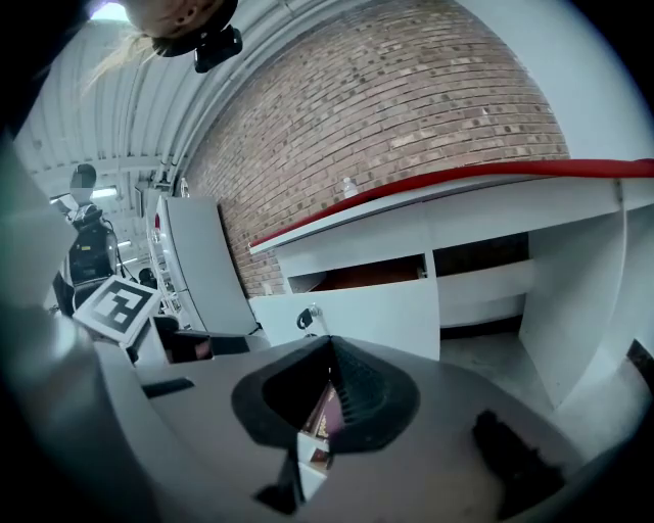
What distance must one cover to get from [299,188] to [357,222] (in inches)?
32.12

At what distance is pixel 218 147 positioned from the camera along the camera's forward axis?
122.0cm

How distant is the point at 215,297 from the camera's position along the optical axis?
3.890ft

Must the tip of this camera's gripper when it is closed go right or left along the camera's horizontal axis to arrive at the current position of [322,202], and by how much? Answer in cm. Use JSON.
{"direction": "left", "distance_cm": 4.6}

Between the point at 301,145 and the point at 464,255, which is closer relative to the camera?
the point at 464,255

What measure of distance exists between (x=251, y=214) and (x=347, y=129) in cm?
96.3

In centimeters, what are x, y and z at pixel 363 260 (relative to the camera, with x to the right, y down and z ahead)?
(5.6, 0.3, 26.6)

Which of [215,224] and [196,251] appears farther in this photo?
[215,224]

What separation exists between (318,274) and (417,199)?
1.149ft

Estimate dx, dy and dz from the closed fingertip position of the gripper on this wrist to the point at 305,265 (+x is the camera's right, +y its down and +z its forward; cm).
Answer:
(-5.0, -4.0, 22.2)

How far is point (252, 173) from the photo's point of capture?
107.3 cm

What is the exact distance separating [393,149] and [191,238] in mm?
1642

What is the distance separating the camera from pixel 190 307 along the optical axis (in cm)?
103.1

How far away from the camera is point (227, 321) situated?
123.5 centimetres

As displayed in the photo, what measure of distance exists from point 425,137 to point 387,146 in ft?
0.633

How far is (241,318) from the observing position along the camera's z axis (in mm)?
1375

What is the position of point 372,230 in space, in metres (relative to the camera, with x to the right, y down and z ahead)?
(0.067, -0.047, 0.245)

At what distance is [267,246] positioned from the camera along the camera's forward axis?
0.285 metres

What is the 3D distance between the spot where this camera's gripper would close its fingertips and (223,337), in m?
0.099

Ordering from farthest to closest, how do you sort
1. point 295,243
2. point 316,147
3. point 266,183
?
point 266,183 → point 316,147 → point 295,243

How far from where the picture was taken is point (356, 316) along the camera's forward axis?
0.580 feet

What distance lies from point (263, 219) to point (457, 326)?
1.465 metres

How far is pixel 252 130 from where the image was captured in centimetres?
96.9

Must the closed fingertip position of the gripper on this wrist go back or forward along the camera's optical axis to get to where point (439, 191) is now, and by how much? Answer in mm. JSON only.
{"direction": "forward", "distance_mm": 32}

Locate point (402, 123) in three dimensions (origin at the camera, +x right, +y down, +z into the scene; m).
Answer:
(0.351, -0.677, 0.577)

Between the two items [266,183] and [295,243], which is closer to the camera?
[295,243]

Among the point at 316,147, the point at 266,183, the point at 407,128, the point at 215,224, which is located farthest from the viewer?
the point at 215,224
